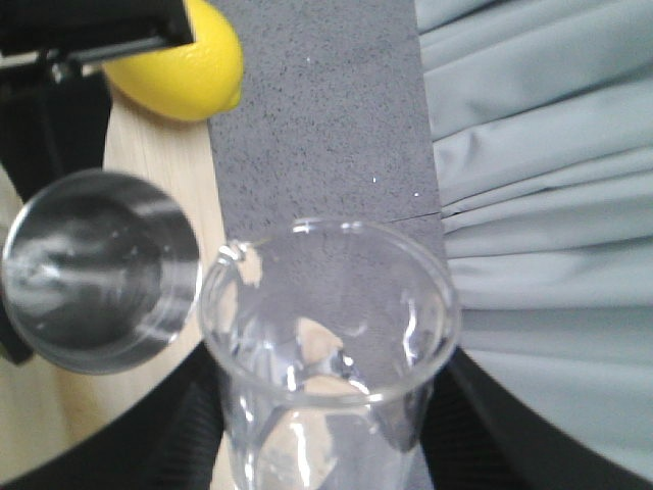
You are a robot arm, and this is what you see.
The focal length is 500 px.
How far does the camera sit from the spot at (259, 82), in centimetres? Close to 39.4 cm.
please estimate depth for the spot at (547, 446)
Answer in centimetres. Approximately 7.2 cm.
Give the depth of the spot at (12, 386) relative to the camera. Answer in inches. Estimated at 9.5 in.
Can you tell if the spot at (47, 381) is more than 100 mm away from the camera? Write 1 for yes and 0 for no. 1
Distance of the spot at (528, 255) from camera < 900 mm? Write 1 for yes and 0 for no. 1
